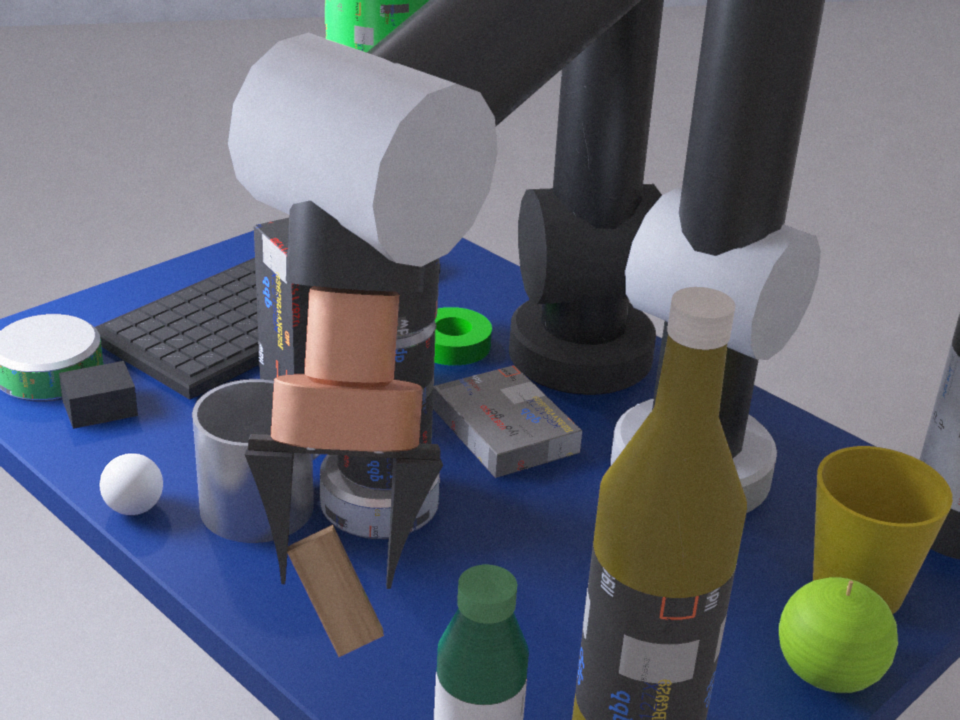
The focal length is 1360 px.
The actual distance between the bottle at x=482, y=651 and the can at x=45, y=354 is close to 53.2cm.
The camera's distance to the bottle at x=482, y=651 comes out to 68.8cm.
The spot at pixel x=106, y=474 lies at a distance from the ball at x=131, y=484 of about 2.1cm.
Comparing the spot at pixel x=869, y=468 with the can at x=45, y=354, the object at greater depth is the can at x=45, y=354.
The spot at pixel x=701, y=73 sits 85.7cm from the camera.
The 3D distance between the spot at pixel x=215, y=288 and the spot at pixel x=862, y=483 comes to 58.9cm.
